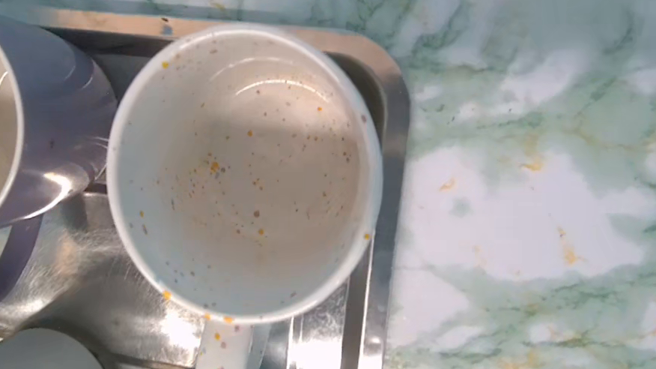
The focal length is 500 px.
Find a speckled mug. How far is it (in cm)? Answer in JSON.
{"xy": [243, 163], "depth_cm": 25.2}
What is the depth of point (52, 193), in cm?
21.8
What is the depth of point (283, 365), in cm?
25.4
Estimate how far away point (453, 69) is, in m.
0.24
